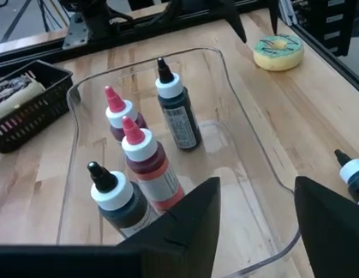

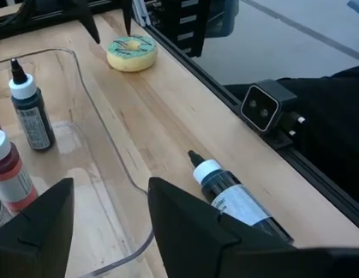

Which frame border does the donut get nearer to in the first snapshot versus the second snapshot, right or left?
right

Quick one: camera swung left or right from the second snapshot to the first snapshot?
left

